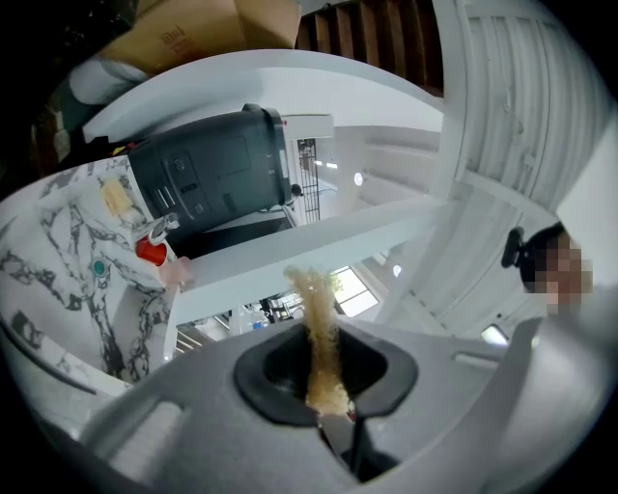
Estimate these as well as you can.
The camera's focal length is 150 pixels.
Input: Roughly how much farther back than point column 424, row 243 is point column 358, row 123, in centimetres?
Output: 64 cm
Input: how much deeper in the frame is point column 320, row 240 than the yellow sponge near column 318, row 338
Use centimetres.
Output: 64 cm
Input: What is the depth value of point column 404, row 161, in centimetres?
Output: 441 cm
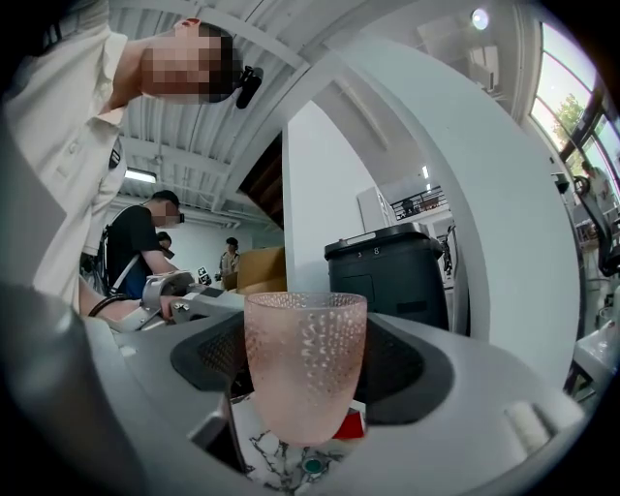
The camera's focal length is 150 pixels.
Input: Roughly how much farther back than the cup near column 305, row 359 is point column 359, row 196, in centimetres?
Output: 185 cm
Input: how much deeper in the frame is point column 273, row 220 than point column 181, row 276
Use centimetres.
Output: 261 cm
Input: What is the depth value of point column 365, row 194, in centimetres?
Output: 184 cm
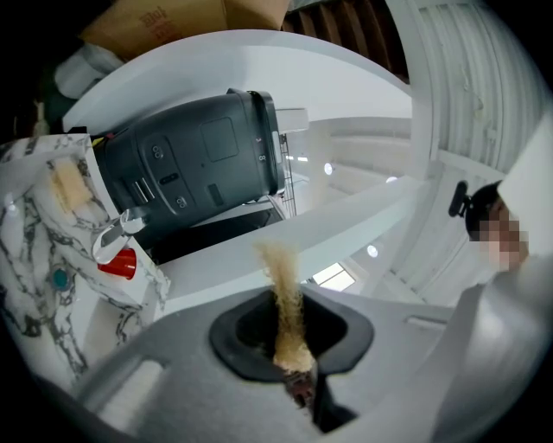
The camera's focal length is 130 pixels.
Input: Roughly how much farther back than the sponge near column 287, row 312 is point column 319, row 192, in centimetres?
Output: 637 cm
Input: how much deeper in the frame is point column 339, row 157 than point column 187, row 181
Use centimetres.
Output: 506 cm
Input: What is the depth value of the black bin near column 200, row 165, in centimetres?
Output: 48 cm
